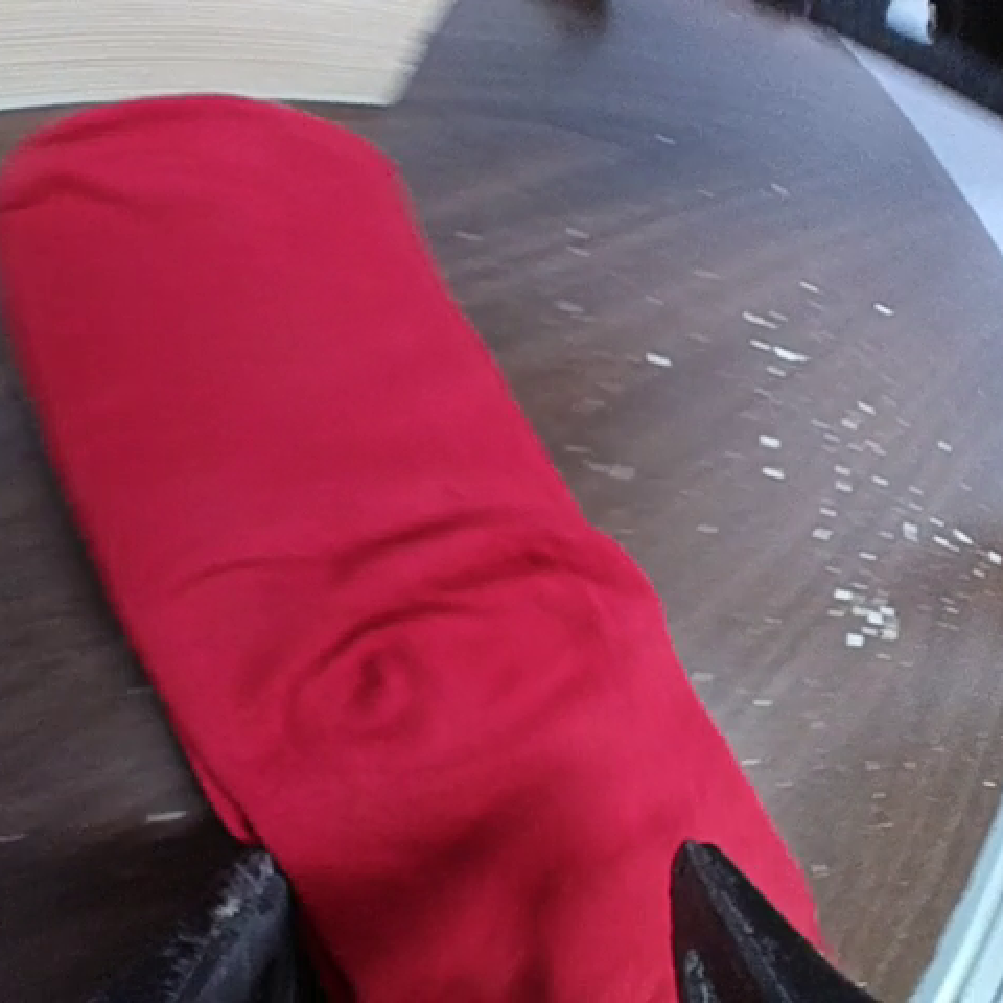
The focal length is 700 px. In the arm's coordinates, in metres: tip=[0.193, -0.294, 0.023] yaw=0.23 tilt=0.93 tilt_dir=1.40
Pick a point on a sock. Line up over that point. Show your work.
Sock: at (427, 694)
Going straight down, the gripper lands at: (452, 873)
Gap right in the picture: about -0.006 m
Gap up in the picture: about 0.029 m
Picture right, in the arm's axes = (cos(yaw), sin(yaw)) = (cos(0.23), sin(0.23)) = (0.974, 0.228)
Picture up, in the arm's axes = (-sin(yaw), cos(yaw)) = (-0.228, 0.974)
Move = gap right * picture right + gap up * picture up = -0.006 * (0.974, 0.228) + 0.029 * (-0.228, 0.974) = (-0.012, 0.027) m
New position = tip + move = (0.193, -0.294) + (-0.012, 0.027) = (0.181, -0.267) m
Length of the move = sqrt((-0.012)^2 + 0.027^2) = 0.030 m
Lined up before moving (within 0.02 m)? 0.030 >= 0.02, so no
